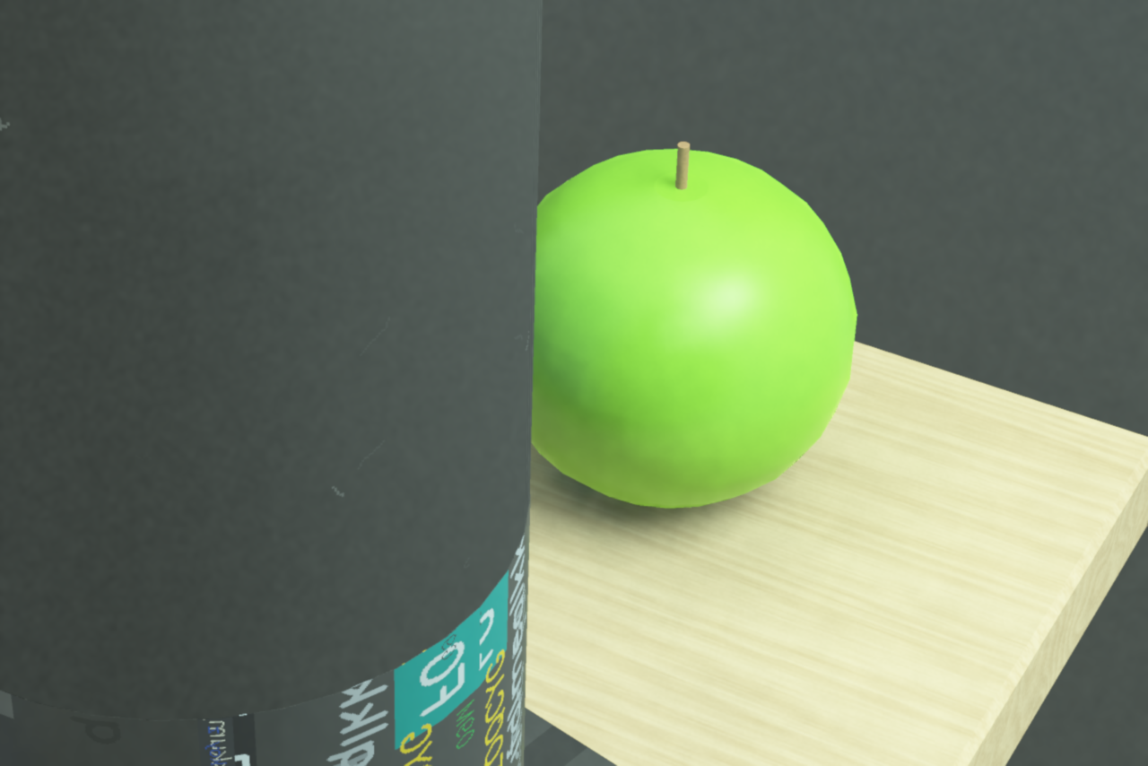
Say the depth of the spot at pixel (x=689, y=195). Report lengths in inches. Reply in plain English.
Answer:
I'd estimate 23.3 in.
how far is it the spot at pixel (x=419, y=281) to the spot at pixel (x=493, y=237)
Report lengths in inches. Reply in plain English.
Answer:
I'd say 0.5 in.
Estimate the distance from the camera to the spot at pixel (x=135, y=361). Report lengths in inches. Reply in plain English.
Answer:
12.2 in from the camera.
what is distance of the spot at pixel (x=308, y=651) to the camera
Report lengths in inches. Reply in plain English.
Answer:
Maybe 13.5 in.
